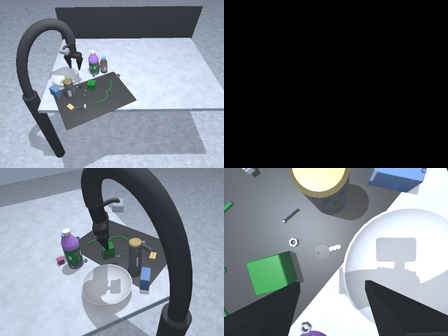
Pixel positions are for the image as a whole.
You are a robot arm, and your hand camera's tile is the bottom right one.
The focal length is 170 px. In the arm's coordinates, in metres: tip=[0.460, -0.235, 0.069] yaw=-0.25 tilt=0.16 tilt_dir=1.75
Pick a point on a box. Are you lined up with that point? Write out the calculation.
Box: at (397, 178)
Spot straight below the gripper: (337, 261)
Gap right in the image ≈ 0.079 m
Gap up in the image ≈ 0.114 m
Image right, in the arm's axes = (cos(yaw), sin(yaw)) = (cos(-0.25), sin(-0.25)) = (0.969, -0.247)
Image up, in the arm's axes = (-sin(yaw), cos(yaw)) = (0.247, 0.969)
Move = gap right × image right + gap up × image up = 0.079 × (0.969, -0.247) + 0.114 × (0.247, 0.969) = (0.105, 0.091) m
Target = tip + move = (0.460, -0.235) + (0.105, 0.091) = (0.565, -0.144) m
Length of the move = √(0.105² + 0.091²) = 0.139 m
Lined up (within 0.02 m)? 0.139 ≥ 0.02, so no
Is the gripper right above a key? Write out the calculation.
Key: at (325, 251)
Spot straight below the gripper: (337, 261)
Gap right in the image ≈ -0.021 m
Gap up in the image ≈ 0.017 m
Image right, in the arm's axes = (cos(yaw), sin(yaw)) = (cos(-0.25), sin(-0.25)) = (0.969, -0.247)
Image up, in the arm's axes = (-sin(yaw), cos(yaw)) = (0.247, 0.969)
Move = gap right × image right + gap up × image up = -0.021 × (0.969, -0.247) + 0.017 × (0.247, 0.969) = (-0.016, 0.022) m
Target = tip + move = (0.460, -0.235) + (-0.016, 0.022) = (0.444, -0.213) m
Length of the move = √((-0.016)² + 0.022²) = 0.027 m
Lined up (within 0.02 m)? 0.027 ≥ 0.02, so no
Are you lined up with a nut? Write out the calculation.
Nut: at (291, 243)
Spot straight below the gripper: (337, 261)
Gap right in the image ≈ -0.076 m
Gap up in the image ≈ 0.031 m
Image right, in the arm's axes = (cos(yaw), sin(yaw)) = (cos(-0.25), sin(-0.25)) = (0.969, -0.247)
Image up, in the arm's axes = (-sin(yaw), cos(yaw)) = (0.247, 0.969)
Move = gap right × image right + gap up × image up = -0.076 × (0.969, -0.247) + 0.031 × (0.247, 0.969) = (-0.066, 0.049) m
Target = tip + move = (0.460, -0.235) + (-0.066, 0.049) = (0.394, -0.186) m
Length of the move = √((-0.066)² + 0.049²) = 0.082 m
Lined up (within 0.02 m)? 0.082 ≥ 0.02, so no
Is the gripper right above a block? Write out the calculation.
Block: at (272, 272)
Spot straight below the gripper: (337, 261)
Gap right in the image ≈ -0.091 m
Gap up in the image ≈ -0.008 m
Image right, in the arm's axes = (cos(yaw), sin(yaw)) = (cos(-0.25), sin(-0.25)) = (0.969, -0.247)
Image up, in the arm's axes = (-sin(yaw), cos(yaw)) = (0.247, 0.969)
Move = gap right × image right + gap up × image up = -0.091 × (0.969, -0.247) + (-0.008) × (0.247, 0.969) = (-0.090, 0.015) m
Target = tip + move = (0.460, -0.235) + (-0.090, 0.015) = (0.370, -0.220) m
Length of the move = √((-0.090)² + 0.015²) = 0.091 m
Lined up (within 0.02 m)? 0.091 ≥ 0.02, so no
